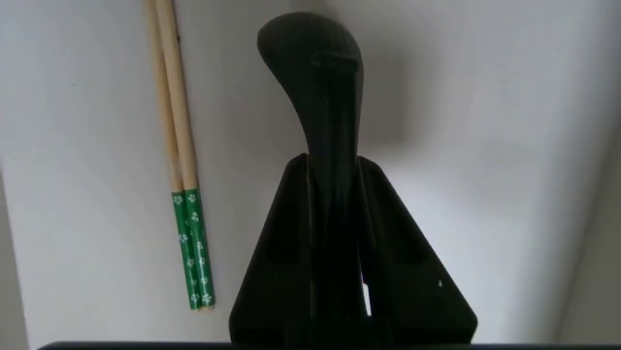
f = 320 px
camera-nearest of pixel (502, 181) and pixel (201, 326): Pixel (502, 181)
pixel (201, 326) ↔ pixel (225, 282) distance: 0.044m
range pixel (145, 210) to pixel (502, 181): 0.220m
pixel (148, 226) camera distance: 0.208m
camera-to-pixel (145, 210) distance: 0.204m
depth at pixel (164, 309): 0.228m
